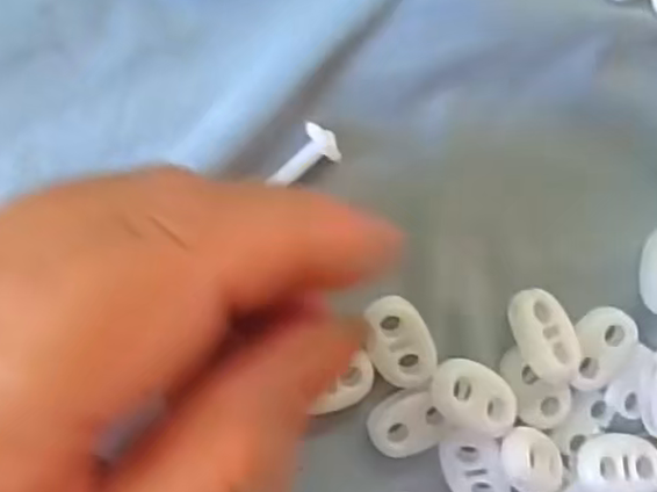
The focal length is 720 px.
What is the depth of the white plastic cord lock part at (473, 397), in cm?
17.0
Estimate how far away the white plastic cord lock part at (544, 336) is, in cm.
17.4
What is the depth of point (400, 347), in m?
0.17
